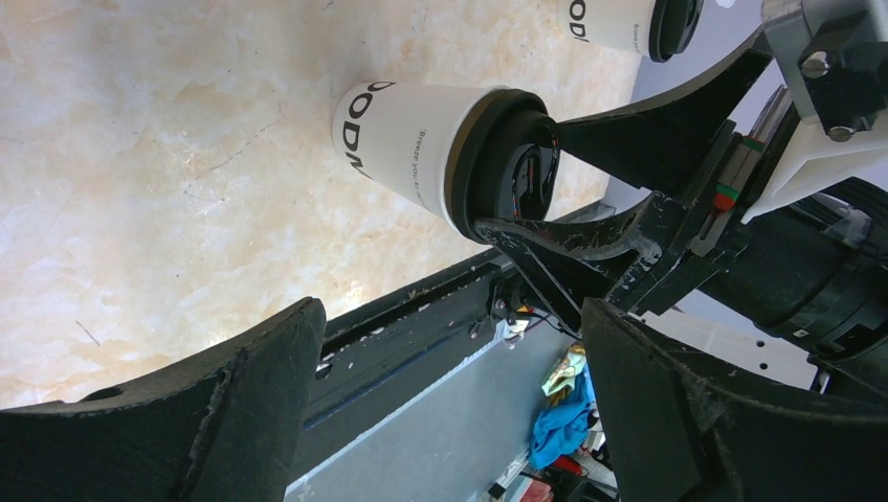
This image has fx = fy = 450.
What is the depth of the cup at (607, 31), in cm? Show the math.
Physical size ≈ 12.5 cm
Edge pixels: (562, 31), (693, 31)
Apparent size = 693 - 562 = 131 px
Depth = focal length × physical size / apparent size = 450 × 12.5 / 131 = 42.9 cm
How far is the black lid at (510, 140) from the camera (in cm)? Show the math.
Physical size ≈ 6.8 cm
Edge pixels: (497, 217), (519, 90)
Apparent size = √((519 - 497)² + (217 - 90)²) = 129 px
Depth = focal length × physical size / apparent size = 450 × 6.8 / 129 = 23.7 cm
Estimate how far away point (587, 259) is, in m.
0.171
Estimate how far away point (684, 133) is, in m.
0.216
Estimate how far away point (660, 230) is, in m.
0.139
